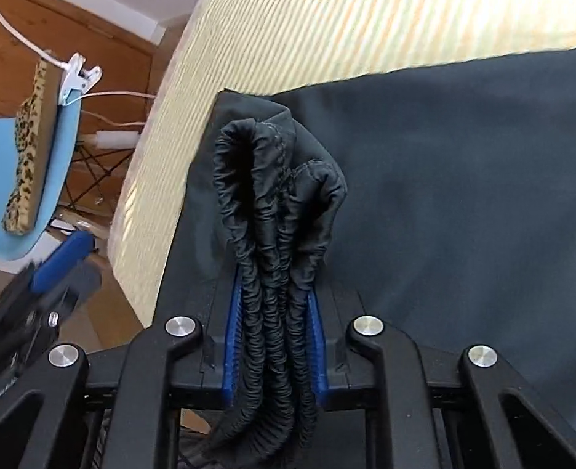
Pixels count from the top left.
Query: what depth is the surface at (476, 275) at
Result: Somewhere near 14.2 cm.
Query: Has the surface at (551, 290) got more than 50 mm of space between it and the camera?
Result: yep
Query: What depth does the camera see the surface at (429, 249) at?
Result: About 15.9 cm.
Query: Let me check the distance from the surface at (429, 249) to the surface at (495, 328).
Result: ~4.7 cm
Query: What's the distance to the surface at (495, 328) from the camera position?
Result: That's 13.2 cm.
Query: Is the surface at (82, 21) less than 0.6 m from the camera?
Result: nope
